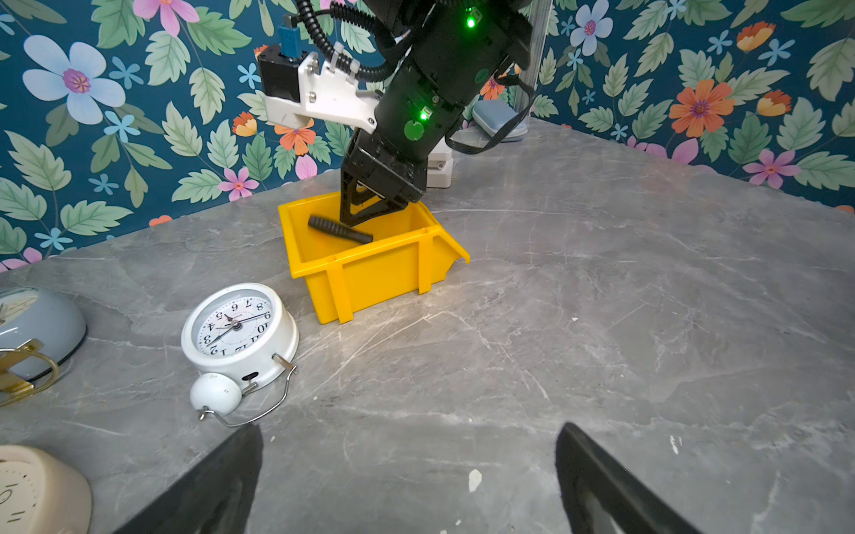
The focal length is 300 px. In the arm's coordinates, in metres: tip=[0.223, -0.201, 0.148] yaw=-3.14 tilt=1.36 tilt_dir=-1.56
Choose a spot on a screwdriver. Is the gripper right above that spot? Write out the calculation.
Screwdriver: pixel (340, 228)
Where the gripper would land: below the picture
Offset right in the picture ≈ -0.086 m
Offset up in the picture ≈ 0.257 m
Picture right, in the arm's axes = (cos(yaw), sin(yaw)) = (cos(-3.14), sin(-3.14)) = (-1.000, -0.002)
Picture up, in the arm's axes = (-sin(yaw), cos(yaw)) = (0.002, -1.000)
Move = offset right × picture right + offset up × picture up = -0.086 × (-1.000, -0.002) + 0.257 × (0.002, -1.000) = (0.087, -0.257) m
New position = tip + move = (0.223, -0.201) + (0.087, -0.257) = (0.310, -0.458) m
Distance to move = √(0.087² + (-0.257)²) = 0.271 m
Lined up (within 0.02 m)? 0.271 ≥ 0.02, so no
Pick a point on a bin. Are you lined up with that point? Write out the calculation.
Bin: pixel (370, 277)
Where the gripper would land: below the picture
Offset right in the picture ≈ -0.046 m
Offset up in the picture ≈ 0.188 m
Picture right, in the arm's axes = (cos(yaw), sin(yaw)) = (cos(-3.14), sin(-3.14)) = (-1.000, -0.002)
Picture up, in the arm's axes = (-sin(yaw), cos(yaw)) = (0.002, -1.000)
Move = offset right × picture right + offset up × picture up = -0.046 × (-1.000, -0.002) + 0.188 × (0.002, -1.000) = (0.046, -0.188) m
New position = tip + move = (0.223, -0.201) + (0.046, -0.188) = (0.269, -0.389) m
Distance to move = √(0.046² + (-0.188)²) = 0.194 m
Lined up (within 0.02 m)? 0.194 ≥ 0.02, so no
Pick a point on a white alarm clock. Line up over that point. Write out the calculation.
White alarm clock: pixel (237, 330)
Where the gripper would land: below the picture
Offset right in the picture ≈ -0.156 m
Offset up in the picture ≈ 0.130 m
Picture right, in the arm's axes = (cos(yaw), sin(yaw)) = (cos(-3.14), sin(-3.14)) = (-1.000, -0.002)
Picture up, in the arm's axes = (-sin(yaw), cos(yaw)) = (0.002, -1.000)
Move = offset right × picture right + offset up × picture up = -0.156 × (-1.000, -0.002) + 0.130 × (0.002, -1.000) = (0.156, -0.130) m
New position = tip + move = (0.223, -0.201) + (0.156, -0.130) = (0.379, -0.331) m
Distance to move = √(0.156² + (-0.130)²) = 0.203 m
Already lined up (within 0.02 m)? 0.203 ≥ 0.02, so no
